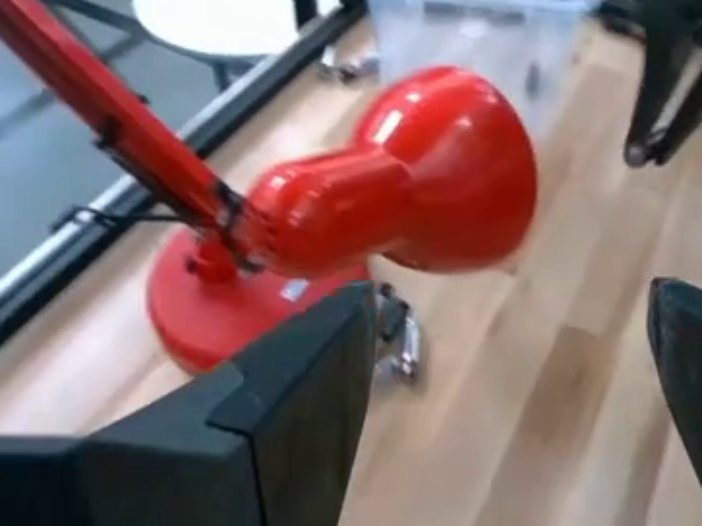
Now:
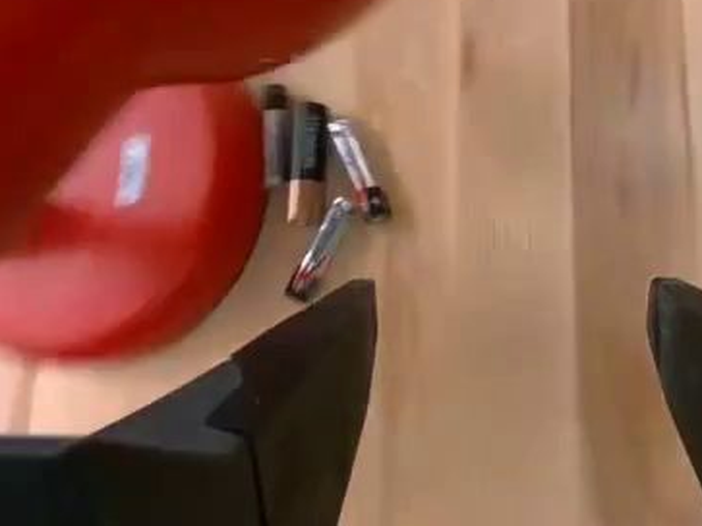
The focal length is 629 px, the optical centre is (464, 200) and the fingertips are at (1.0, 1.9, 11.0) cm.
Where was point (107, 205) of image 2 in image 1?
[272, 295]
